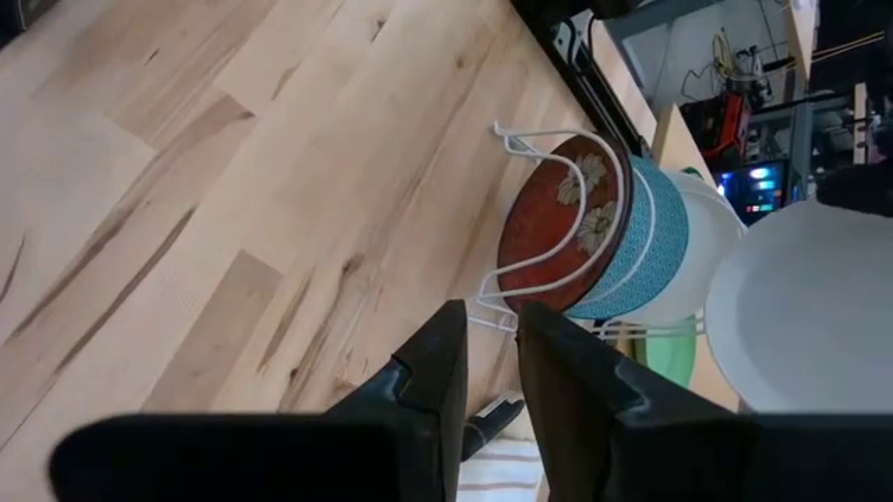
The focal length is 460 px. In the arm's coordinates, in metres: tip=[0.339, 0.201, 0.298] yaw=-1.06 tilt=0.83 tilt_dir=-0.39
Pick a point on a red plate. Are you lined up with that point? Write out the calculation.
Red plate: pixel (558, 225)
Spot straight below the gripper: (194, 309)
Error right in the image ≈ 0.334 m
Error up in the image ≈ 0.091 m
Image right, in the arm's axes = (cos(yaw), sin(yaw)) = (cos(-1.06), sin(-1.06)) = (0.489, -0.872)
Image up, in the arm's axes = (-sin(yaw), cos(yaw)) = (0.872, 0.489)
Move = error right * image right + error up * image up = 0.334 * (0.489, -0.872) + 0.091 * (0.872, 0.489) = (0.243, -0.247) m
Goal = tip + move = (0.339, 0.201) + (0.243, -0.247) = (0.582, -0.046) m
Distance to move = sqrt(0.243^2 + (-0.247)^2) = 0.346 m
Lined up (within 0.02 m)? 0.346 >= 0.02, so no
